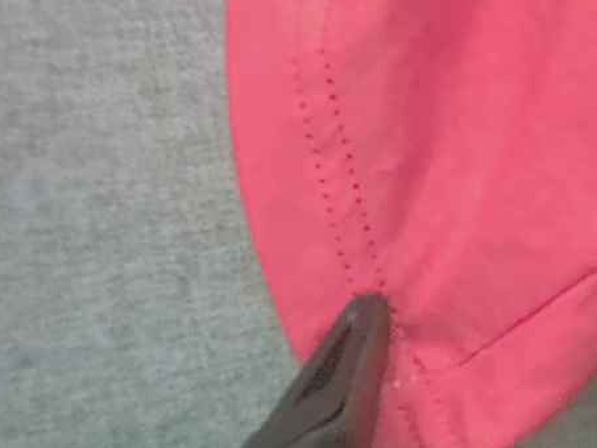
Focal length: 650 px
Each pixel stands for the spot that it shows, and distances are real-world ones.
- Give an estimate of the distance between point 548,266 and point 393,359.
- approx. 2.9 centimetres
- At what distance from the camera does point 592,423 appear?
- approx. 9.9 centimetres
- Distance, point 592,423 to point 591,318?
- approx. 2.0 centimetres
- Distance, point 543,285 to point 320,420?
- approx. 4.1 centimetres
- What's the camera's distance to point 475,328?
- approx. 10.0 centimetres
- Does point 320,420 appear deeper in the image than point 393,359? Answer yes or no.
- no
- Report the depth value at point 591,318.
- approx. 9.3 centimetres
